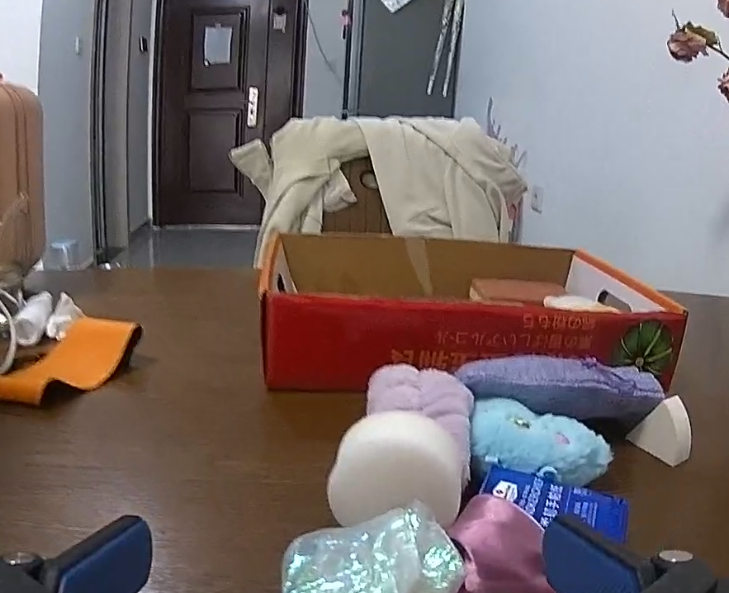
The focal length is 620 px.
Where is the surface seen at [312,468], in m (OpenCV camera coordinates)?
(-0.028, 0.094, 0.327)

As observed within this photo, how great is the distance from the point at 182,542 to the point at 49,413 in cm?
16.3

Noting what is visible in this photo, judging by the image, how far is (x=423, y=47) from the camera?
2939 mm

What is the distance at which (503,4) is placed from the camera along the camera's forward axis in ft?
7.503

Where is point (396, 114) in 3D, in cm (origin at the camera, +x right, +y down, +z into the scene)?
(16.5, -92.9, 304.9)

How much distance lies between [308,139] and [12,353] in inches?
34.87

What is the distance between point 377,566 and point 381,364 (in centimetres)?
24.0

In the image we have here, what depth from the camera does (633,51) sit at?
1.350 m

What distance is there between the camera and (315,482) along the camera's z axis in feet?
1.029

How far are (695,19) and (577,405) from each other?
1129 millimetres

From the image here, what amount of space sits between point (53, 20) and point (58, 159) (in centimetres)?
70.1

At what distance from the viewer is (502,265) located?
25.07 inches

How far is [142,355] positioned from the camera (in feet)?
1.506

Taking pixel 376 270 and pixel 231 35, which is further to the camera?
pixel 231 35

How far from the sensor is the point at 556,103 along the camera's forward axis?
1.825 meters

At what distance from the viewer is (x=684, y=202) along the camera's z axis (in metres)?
1.168

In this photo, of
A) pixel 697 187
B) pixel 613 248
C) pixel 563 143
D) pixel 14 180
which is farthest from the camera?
pixel 563 143

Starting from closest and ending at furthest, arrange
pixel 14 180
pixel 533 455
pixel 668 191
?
1. pixel 533 455
2. pixel 14 180
3. pixel 668 191

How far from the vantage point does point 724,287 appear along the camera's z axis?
103.4cm

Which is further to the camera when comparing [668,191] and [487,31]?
[487,31]

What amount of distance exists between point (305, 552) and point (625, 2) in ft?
5.267

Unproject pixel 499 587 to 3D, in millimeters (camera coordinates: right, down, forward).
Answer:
(48, 100, 194)

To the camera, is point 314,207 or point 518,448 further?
point 314,207
